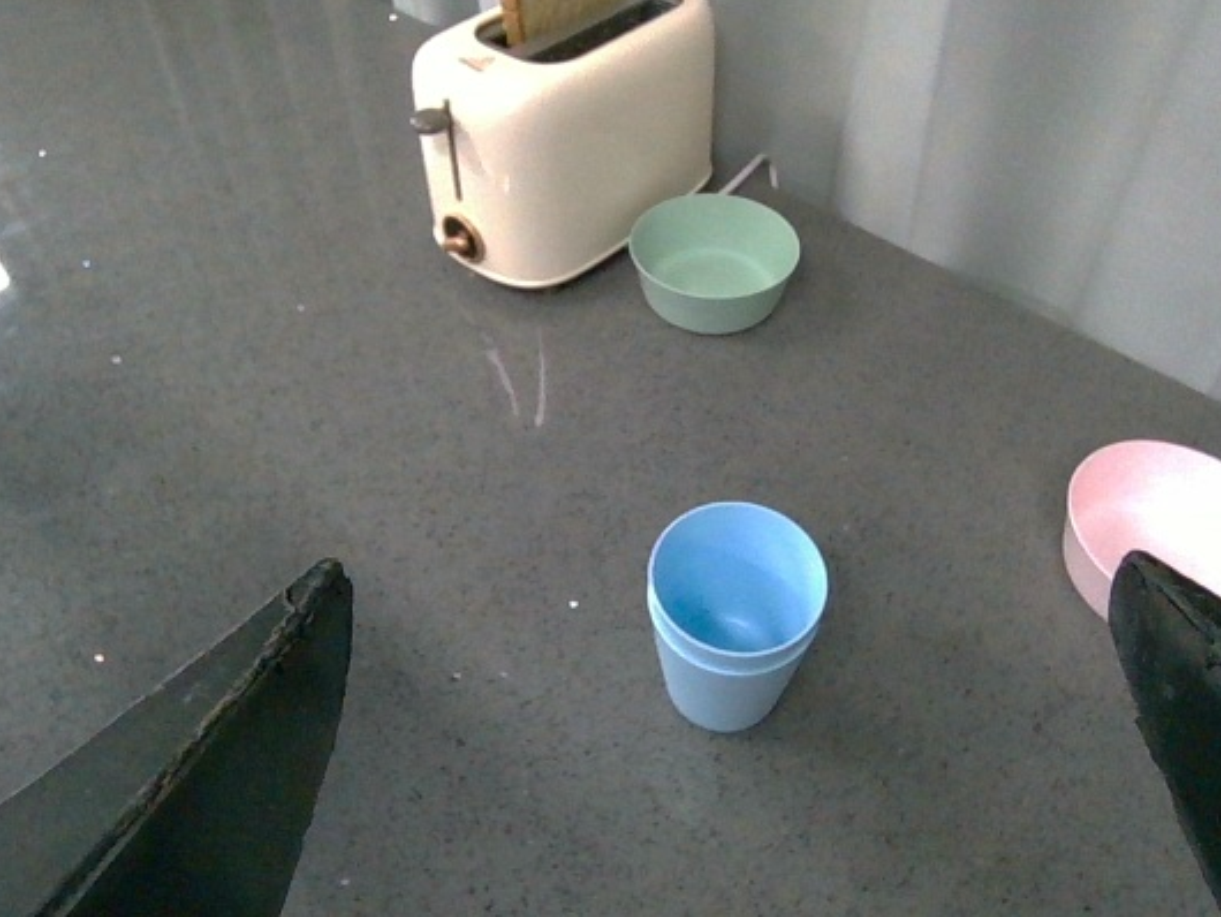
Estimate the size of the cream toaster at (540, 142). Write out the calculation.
Actual size ≈ 22.1 cm
Edges: (427, 175), (710, 94)
Size in pixels = √((710 − 427)² + (175 − 94)²) = 294 px
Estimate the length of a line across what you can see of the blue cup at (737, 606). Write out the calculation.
Actual size ≈ 10.6 cm
Edges: (737, 503), (737, 729)
Size in pixels = 729 − 503 = 226 px
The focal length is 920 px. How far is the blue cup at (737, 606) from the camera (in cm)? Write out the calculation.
Depth = focal length × actual size ÷ size in pixels = 920 × 10.6 ÷ 226 = 43.2 cm
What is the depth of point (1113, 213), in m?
0.607
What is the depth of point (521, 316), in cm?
65.6
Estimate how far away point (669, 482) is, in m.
0.553
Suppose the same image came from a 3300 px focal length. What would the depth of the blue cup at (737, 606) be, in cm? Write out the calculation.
Depth = focal length × actual size ÷ size in pixels = 3300 × 10.6 ÷ 226 = 154.8 cm
